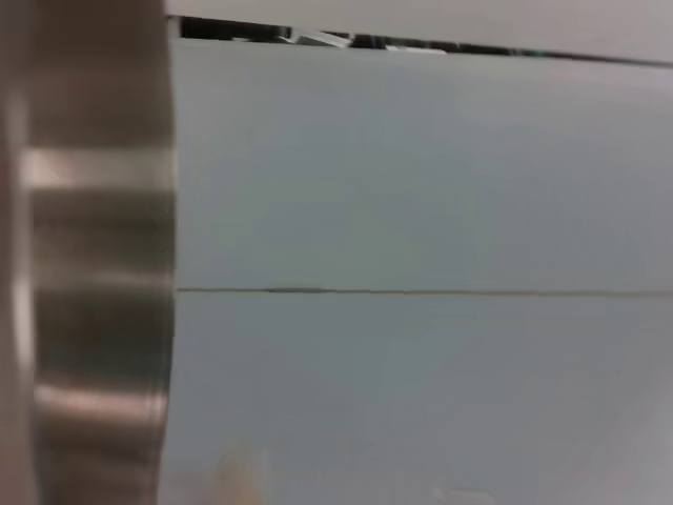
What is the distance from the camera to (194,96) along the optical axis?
28.74 inches

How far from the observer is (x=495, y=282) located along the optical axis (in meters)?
0.597

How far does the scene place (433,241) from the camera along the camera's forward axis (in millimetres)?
623

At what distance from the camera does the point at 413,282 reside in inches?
23.12

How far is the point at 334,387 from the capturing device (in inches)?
20.06

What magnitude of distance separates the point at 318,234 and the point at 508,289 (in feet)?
0.612

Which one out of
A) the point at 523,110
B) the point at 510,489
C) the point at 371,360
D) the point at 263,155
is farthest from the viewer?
the point at 523,110

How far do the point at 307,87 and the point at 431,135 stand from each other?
0.525ft

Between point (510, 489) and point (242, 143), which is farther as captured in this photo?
point (242, 143)

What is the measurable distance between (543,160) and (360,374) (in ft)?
1.162

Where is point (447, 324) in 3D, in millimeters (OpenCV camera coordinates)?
(91, 62, 560)

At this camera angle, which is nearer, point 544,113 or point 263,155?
point 263,155

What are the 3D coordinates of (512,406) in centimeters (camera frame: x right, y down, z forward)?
(13.6, 12.3, 51.5)

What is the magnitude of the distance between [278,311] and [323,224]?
0.370 ft

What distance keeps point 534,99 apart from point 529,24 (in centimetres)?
10.7

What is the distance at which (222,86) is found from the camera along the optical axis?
0.747 metres

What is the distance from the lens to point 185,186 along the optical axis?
637 millimetres

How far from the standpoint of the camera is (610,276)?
618 mm

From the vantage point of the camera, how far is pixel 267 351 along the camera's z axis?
525 mm

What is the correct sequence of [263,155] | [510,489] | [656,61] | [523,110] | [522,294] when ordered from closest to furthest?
[510,489] < [522,294] < [263,155] < [523,110] < [656,61]

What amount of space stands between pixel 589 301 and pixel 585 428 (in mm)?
132

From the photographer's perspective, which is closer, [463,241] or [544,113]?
[463,241]

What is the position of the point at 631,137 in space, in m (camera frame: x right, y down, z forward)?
(0.343, -0.139, 0.767)
